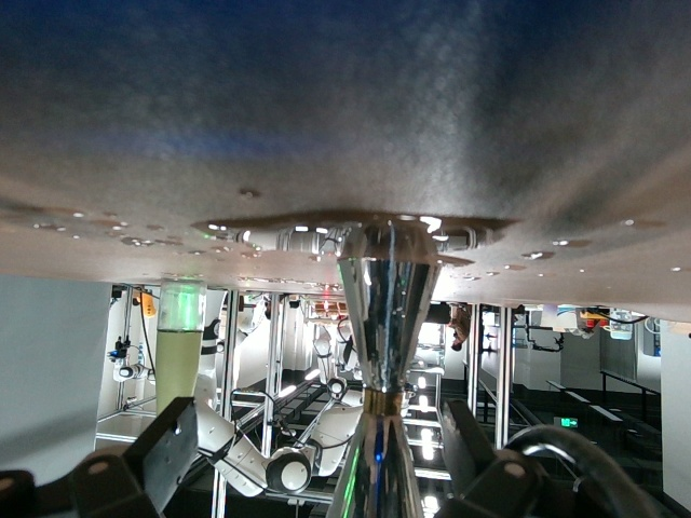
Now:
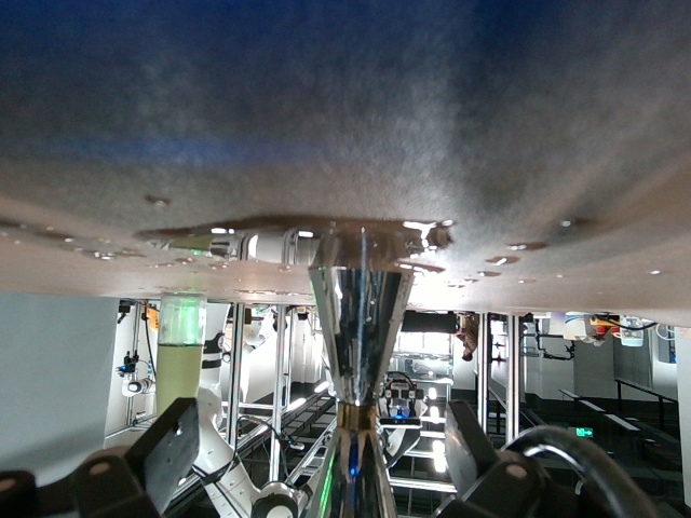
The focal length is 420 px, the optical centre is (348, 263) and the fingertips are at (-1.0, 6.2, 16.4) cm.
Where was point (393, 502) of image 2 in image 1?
[417, 485]
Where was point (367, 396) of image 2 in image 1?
[394, 383]
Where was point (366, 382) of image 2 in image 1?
[394, 370]
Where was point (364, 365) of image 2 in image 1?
[393, 353]
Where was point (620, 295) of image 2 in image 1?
[627, 289]
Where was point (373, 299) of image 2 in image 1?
[402, 289]
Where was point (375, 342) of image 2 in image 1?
[402, 331]
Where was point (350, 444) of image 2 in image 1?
[376, 429]
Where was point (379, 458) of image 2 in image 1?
[404, 443]
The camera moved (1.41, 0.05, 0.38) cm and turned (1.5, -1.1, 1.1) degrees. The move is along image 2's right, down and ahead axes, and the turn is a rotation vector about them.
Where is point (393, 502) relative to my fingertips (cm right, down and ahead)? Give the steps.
In image 1: (417, 485)
Lens distortion: small
Without the rotation = (417, 485) rotated by (-1.5, 1.1, -1.1) degrees = (431, 499)
Shift in x = 431 - 393 = 38 px
Pixels from centre = 431 - 348 = 83 px
Depth = (focal length * move right - pixels from centre * move ahead) / shift = (420 * 1.41 - 83 * 0.38) / 38 = (592.2 - 31.54) / 38 = 560.66 / 38 = 14.8 cm
Right of the camera = (x - centre x) * depth / focal length = (393 - 348) * 14.8 / 420 = 1.6 cm
Down from the camera = (y - centre y) * depth / focal length = (502 - 263) * 14.8 / 420 = 8.4 cm
Offset = (right, down, depth) - fingertips = (1.6, 8.4, 14.8) - (-1.0, 6.2, 16.4) = (2.6, 2.2, -1.6) cm
If I closed now, would that point be between the fingertips? no
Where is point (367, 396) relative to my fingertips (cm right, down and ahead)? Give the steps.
In image 1: (394, 383)
Lens distortion: small
Without the rotation = (394, 383) rotated by (-1.5, 1.1, -1.1) degrees = (405, 394)
Shift in x = 405 - 367 = 38 px
Pixels from centre = 405 - 348 = 57 px
Depth = (focal length * move right - pixels from centre * move ahead) / shift = (420 * 1.41 - 57 * 0.38) / 38 = (592.2 - 21.66) / 38 = 570.54 / 38 = 15.0 cm
Right of the camera = (x - centre x) * depth / focal length = (367 - 348) * 15.0 / 420 = 0.7 cm
Down from the camera = (y - centre y) * depth / focal length = (396 - 263) * 15.0 / 420 = 4.8 cm
Offset = (right, down, depth) - fingertips = (0.7, 4.8, 15.0) - (-1.0, 6.2, 16.4) = (1.7, -1.4, -1.4) cm
If I closed now, would that point be between the fingertips? maybe
